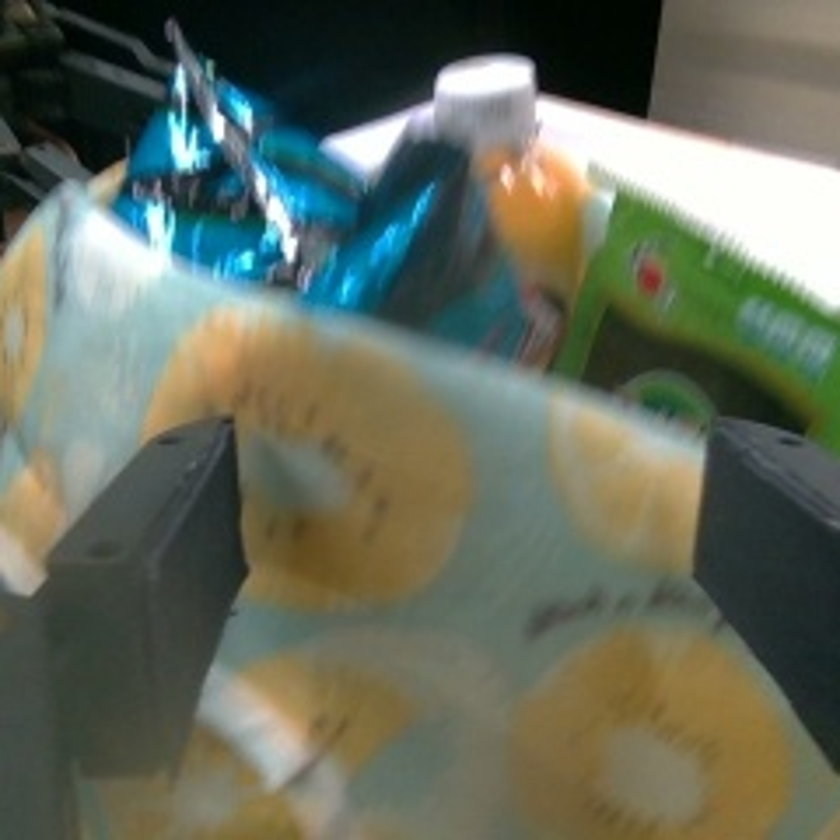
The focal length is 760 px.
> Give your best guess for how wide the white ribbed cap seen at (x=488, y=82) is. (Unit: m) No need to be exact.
About 0.03 metres
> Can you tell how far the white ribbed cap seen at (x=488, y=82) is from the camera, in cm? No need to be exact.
About 22 centimetres
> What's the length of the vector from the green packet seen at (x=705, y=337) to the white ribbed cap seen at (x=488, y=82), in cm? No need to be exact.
About 10 centimetres
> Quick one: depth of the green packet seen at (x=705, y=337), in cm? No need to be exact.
About 21 centimetres
